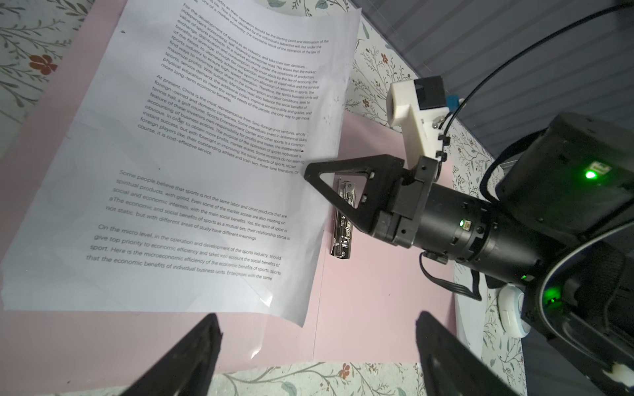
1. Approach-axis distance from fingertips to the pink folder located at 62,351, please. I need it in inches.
About 1 in
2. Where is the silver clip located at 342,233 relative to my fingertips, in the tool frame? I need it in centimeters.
3 cm right, then 8 cm down, then 17 cm forward
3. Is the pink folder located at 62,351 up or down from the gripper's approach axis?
Down
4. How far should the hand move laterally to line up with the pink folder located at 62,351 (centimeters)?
16 cm left
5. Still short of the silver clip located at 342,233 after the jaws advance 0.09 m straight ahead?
Yep
